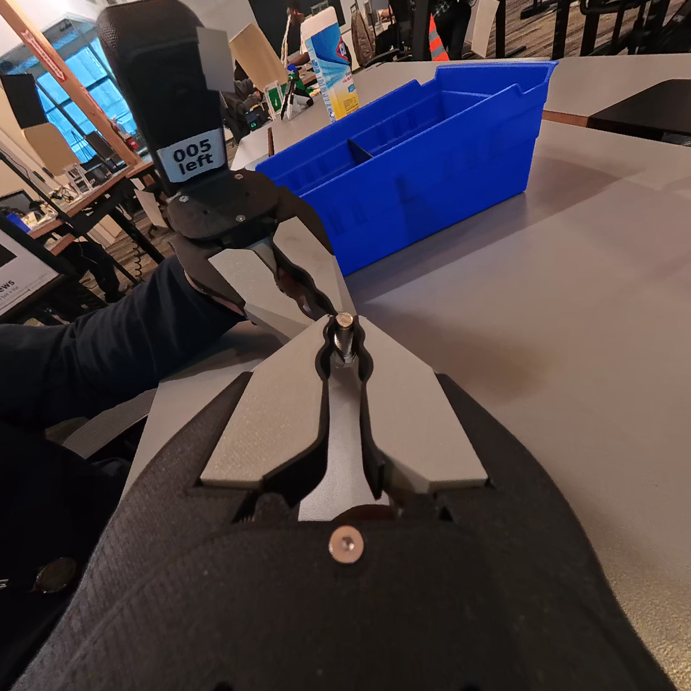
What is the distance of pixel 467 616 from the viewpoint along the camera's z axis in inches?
1.65

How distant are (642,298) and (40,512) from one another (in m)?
0.546

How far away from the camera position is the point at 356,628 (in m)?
0.041

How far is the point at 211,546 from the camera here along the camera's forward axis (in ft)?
0.161

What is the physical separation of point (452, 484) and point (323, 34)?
931 millimetres

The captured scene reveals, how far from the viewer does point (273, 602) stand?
0.043m

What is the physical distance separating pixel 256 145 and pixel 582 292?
1.337 m

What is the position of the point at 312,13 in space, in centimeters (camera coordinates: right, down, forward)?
(-39.3, -392.3, 342.6)

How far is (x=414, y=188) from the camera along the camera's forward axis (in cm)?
27.9

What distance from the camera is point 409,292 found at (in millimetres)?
277

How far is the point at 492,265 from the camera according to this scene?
0.260 metres

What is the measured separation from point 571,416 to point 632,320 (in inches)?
3.22

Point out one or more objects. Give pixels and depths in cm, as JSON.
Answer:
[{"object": "wipes canister", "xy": [333, 71], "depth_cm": 68.9}, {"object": "bolt", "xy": [344, 338], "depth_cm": 14.8}, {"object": "divider", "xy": [430, 194], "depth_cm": 28.7}]

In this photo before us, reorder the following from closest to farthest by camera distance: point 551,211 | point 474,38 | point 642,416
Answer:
1. point 642,416
2. point 551,211
3. point 474,38

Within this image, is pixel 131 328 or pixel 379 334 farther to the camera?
pixel 131 328

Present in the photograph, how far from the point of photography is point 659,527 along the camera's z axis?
0.409 ft

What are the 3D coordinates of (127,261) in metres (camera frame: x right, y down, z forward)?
(-2.767, -1.071, 3.681)

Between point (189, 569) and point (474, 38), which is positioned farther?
point (474, 38)
